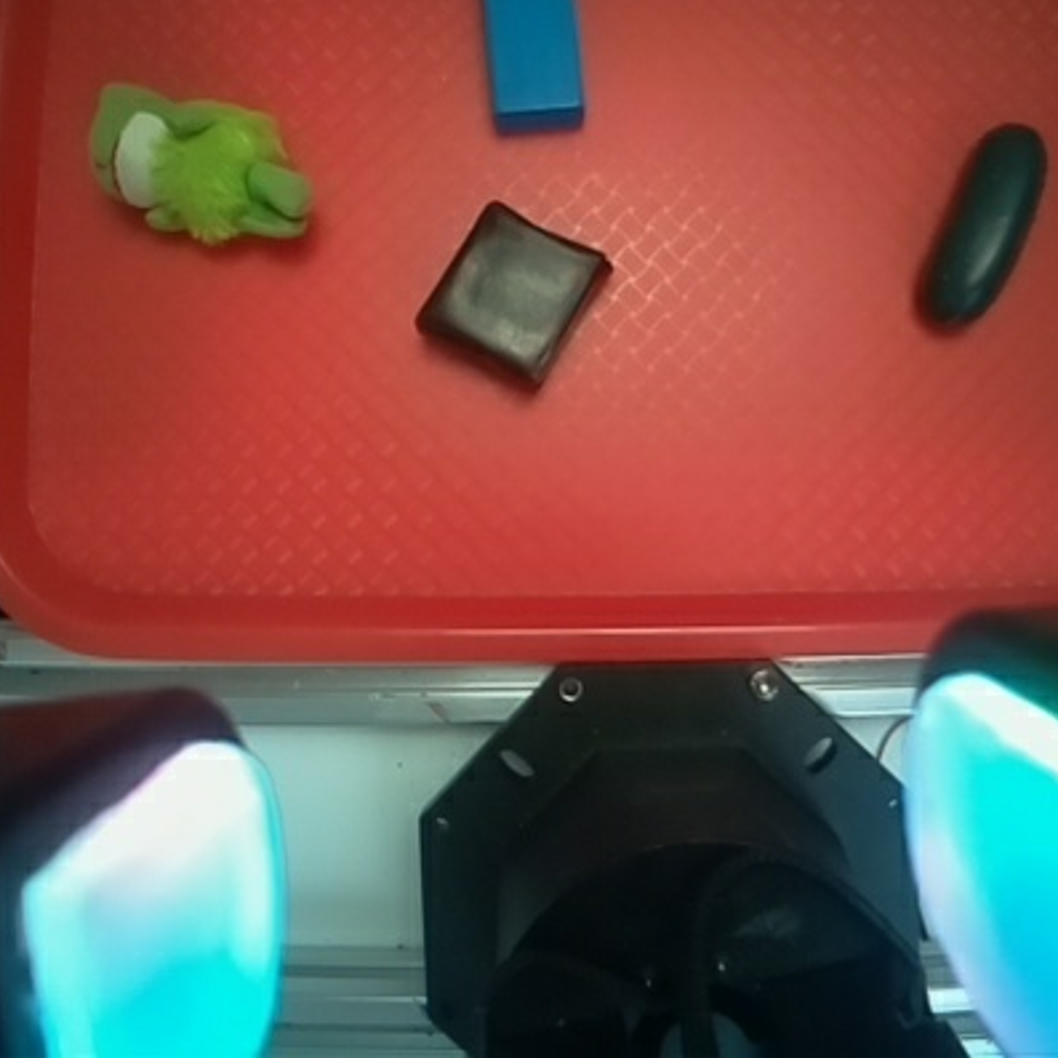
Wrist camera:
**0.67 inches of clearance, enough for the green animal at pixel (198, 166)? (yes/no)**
no

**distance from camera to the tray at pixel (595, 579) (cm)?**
About 27.3 centimeters from the camera.

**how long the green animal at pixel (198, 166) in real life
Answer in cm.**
My estimate is 6.6 centimeters.

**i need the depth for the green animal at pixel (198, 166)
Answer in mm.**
Approximately 248 millimeters.

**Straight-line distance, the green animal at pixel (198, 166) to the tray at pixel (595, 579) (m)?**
Straight line: 0.168 meters.

